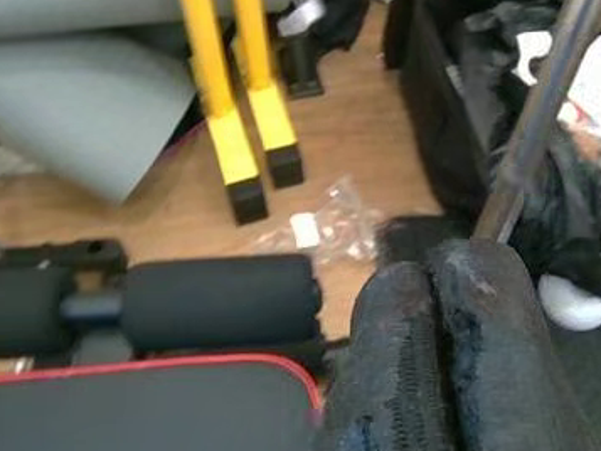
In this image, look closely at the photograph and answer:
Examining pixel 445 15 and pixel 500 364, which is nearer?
pixel 500 364

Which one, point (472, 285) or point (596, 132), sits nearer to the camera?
point (472, 285)

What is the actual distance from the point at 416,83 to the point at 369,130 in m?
0.154

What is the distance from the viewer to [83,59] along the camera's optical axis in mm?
897

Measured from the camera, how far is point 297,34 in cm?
107.7

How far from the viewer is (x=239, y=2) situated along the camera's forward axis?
0.905m

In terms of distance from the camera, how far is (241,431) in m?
0.402

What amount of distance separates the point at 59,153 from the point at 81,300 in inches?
19.24

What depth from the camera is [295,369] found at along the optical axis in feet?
1.369

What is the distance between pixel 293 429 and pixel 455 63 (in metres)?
0.554

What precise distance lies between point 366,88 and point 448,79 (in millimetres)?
316

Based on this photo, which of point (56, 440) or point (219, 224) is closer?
point (56, 440)

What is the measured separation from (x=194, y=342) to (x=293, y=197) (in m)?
0.564

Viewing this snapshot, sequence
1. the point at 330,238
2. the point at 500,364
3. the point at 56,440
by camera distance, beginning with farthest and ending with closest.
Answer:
the point at 330,238, the point at 56,440, the point at 500,364

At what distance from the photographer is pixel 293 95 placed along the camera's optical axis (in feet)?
3.568

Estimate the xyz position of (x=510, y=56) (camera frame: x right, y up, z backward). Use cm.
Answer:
(28.6, 23.1, -89.0)

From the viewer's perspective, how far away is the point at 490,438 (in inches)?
2.47

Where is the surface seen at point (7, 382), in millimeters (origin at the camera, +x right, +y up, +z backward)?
(-166, -89, -429)

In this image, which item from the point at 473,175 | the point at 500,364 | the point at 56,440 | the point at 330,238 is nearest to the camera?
the point at 500,364

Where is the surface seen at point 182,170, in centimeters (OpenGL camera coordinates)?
(-17.0, 8.2, -103.2)

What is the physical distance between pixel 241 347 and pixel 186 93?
2.047 feet

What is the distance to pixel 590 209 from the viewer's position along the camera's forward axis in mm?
734

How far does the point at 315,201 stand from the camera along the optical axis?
987 millimetres
